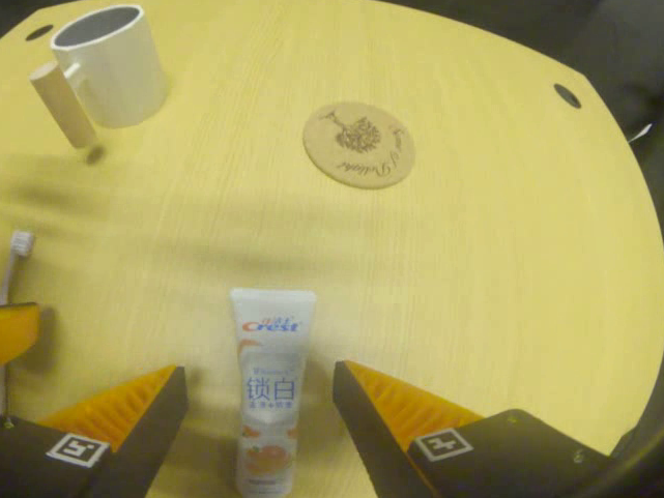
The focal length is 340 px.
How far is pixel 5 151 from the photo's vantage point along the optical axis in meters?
0.20

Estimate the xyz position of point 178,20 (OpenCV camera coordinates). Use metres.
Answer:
(-0.187, -0.347, 0.310)

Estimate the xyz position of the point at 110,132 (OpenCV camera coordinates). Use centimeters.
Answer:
(-19.0, -11.6, 22.8)

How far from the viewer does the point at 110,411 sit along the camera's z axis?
91mm

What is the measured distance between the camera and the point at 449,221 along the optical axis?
10.26 inches

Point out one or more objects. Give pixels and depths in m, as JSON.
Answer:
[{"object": "white plastic toothpaste tube", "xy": [271, 399], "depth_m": 0.161}, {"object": "round brown wooden coaster", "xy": [358, 144], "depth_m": 0.268}]

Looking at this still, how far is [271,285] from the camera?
212 millimetres

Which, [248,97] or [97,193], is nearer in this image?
[97,193]

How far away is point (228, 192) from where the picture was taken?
231 mm

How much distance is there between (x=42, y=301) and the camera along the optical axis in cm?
16.8

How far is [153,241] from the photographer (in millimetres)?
205

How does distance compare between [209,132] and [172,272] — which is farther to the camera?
[209,132]

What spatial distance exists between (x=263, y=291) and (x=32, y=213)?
204 millimetres

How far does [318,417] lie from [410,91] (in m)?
0.34

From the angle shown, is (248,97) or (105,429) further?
(248,97)

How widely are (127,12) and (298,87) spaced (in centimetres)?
18.3

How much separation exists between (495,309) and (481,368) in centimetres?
5.3

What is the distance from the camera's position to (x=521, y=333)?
0.777 ft
